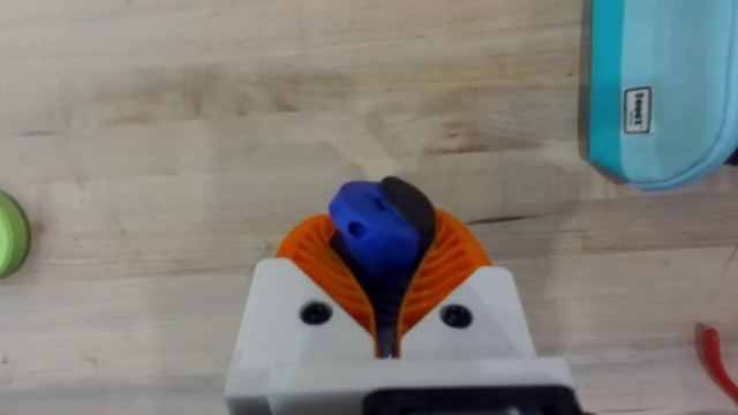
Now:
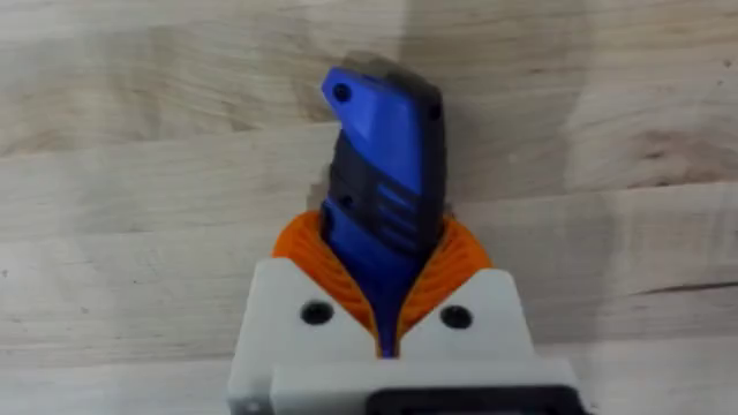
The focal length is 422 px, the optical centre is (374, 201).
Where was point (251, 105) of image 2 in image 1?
[249, 102]
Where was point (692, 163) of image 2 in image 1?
[473, 140]
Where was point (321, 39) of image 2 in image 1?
[286, 72]
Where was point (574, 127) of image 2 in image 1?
[410, 119]
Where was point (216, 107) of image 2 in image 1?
[230, 103]
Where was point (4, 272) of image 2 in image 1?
[82, 201]
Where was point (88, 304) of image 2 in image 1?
[127, 226]
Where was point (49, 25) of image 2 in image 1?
[158, 61]
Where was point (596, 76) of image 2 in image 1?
[417, 93]
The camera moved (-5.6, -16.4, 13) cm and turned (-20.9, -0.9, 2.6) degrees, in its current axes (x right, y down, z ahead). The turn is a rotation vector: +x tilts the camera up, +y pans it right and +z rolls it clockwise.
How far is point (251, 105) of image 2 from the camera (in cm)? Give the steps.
Match in image 1: (249, 102)
Lens distortion: small
Without the rotation = (249, 102) rotated by (20.9, 0.9, -2.6) degrees = (226, -76)
Shift in y = -76 − 105 = -181 px
Pixels from centre = -76 − 201 = -277 px
Depth = (focal length × move down − pixels from centre × move ahead) / shift = (422 × (-16.4) − (-277) × 13) / (-181) = (-6920.8 − (-3601)) / (-181) = -3319.8 / (-181) = 18.3 cm
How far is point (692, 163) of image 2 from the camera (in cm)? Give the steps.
Match in image 1: (473, 140)
Lens distortion: small
Without the rotation = (473, 140) rotated by (20.9, 0.9, -2.6) degrees = (487, -40)
Shift in x = 487 − 692 = -205 px
Pixels from centre = 487 − 374 = 113 px
Depth = (focal length × move right − pixels from centre × move ahead) / shift = (422 × (-5.6) − 113 × 13) / (-205) = (-2363.2 − 1469) / (-205) = -3832.2 / (-205) = 18.7 cm
